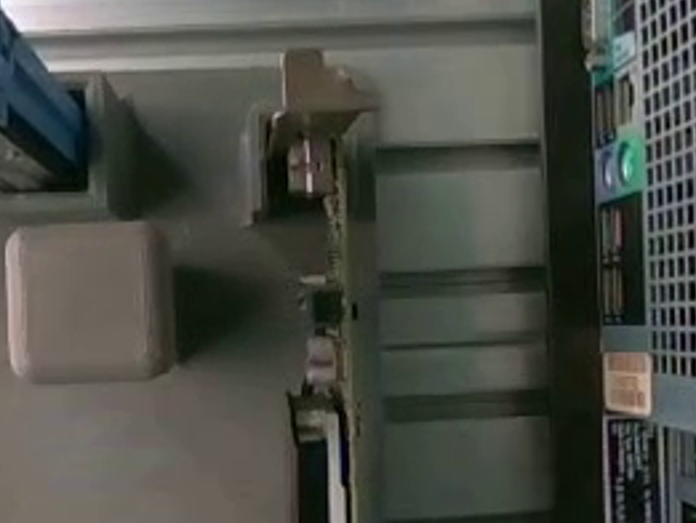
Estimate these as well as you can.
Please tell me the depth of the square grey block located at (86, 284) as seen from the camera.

18.9 centimeters

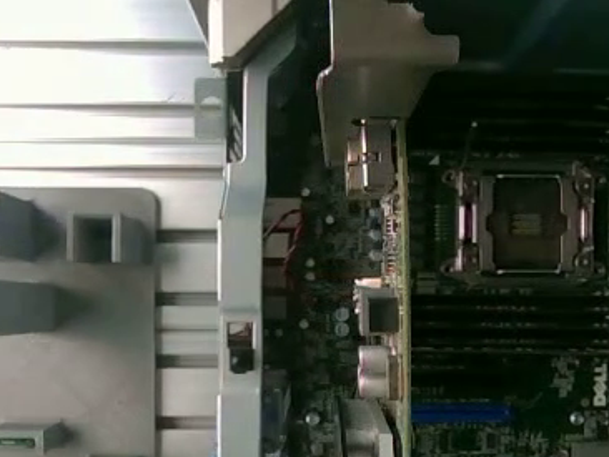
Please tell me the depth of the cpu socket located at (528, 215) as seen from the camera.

40.1 centimeters

